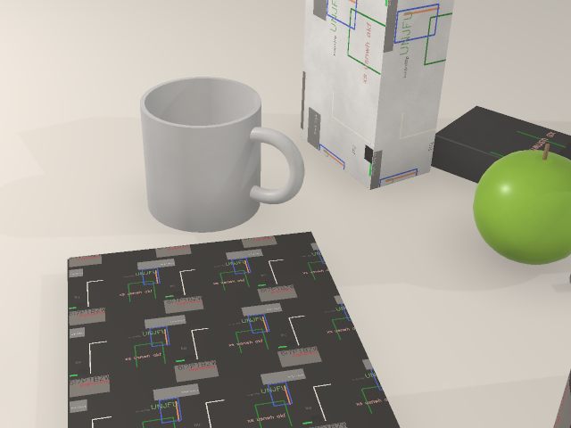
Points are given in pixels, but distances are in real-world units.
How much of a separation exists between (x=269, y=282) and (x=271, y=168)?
159 mm

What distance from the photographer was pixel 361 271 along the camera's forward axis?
50.4 centimetres

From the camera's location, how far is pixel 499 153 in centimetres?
58.3

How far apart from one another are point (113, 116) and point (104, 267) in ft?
0.767

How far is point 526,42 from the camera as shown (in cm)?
85.5

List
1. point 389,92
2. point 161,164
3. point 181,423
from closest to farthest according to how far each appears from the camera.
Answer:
point 181,423 → point 161,164 → point 389,92

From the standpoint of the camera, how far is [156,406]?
15.27 inches

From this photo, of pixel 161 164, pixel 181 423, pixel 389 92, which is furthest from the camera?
pixel 389 92

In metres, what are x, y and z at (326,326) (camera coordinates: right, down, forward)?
(0.022, 0.062, 0.440)

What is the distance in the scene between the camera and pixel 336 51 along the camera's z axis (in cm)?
57.7

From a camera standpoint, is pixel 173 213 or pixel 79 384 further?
pixel 173 213

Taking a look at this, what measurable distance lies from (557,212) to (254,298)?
18.5 cm

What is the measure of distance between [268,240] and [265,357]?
0.107 meters

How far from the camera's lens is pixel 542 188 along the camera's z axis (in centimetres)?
47.4

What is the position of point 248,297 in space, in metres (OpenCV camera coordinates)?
(-0.021, 0.048, 0.460)

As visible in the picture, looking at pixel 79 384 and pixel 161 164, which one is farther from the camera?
pixel 161 164

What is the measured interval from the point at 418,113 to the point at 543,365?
21.2 cm

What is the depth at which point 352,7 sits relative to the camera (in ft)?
1.791

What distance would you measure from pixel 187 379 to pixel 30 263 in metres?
0.157

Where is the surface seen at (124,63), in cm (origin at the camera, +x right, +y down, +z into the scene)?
(-15.6, -14.6, 77.7)

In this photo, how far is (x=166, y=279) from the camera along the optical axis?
472mm

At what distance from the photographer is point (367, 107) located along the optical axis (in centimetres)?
56.2

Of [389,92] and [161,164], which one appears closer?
[161,164]
